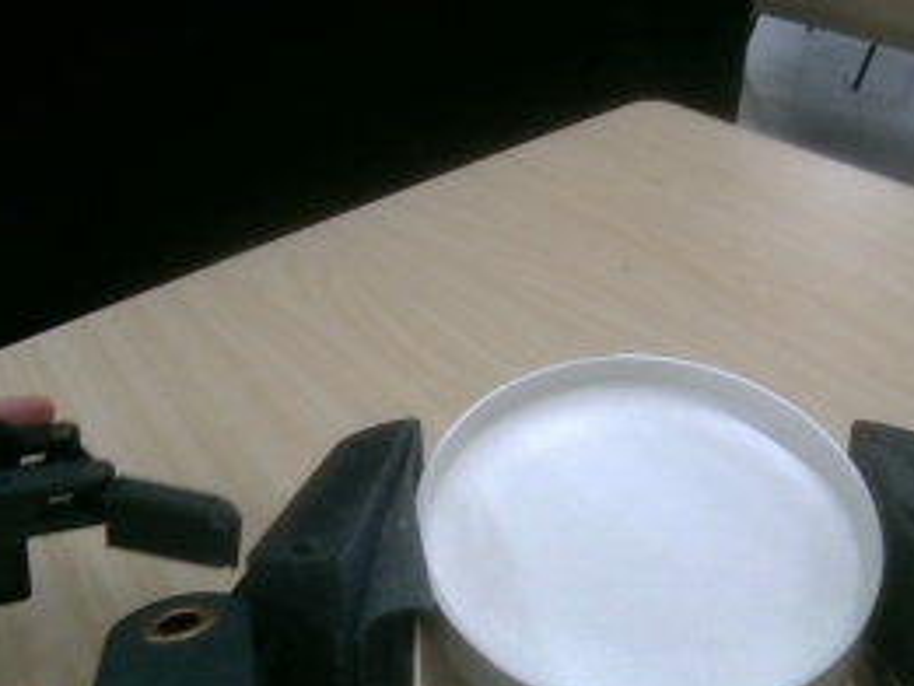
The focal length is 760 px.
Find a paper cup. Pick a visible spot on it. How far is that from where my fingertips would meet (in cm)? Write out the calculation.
Where the fingertips would meet: pixel (622, 478), depth ~ 11.2 cm
Paper cup: pixel (649, 519), depth ~ 8.6 cm
Ahead = object depth - fingertip depth = 8.6 - 11.2 = -2.6 cm
Right of the fingertips ~ 0.1 cm
Down from the fingertips ~ 0.3 cm
Distance = sqrt(ahead**2 + right**2 + down**2) = sqrt((-2.6)**2 + 0.1**2 + 0.3**2) = 2.6 cm
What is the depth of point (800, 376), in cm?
36.7
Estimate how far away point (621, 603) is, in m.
0.079
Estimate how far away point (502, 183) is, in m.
0.537
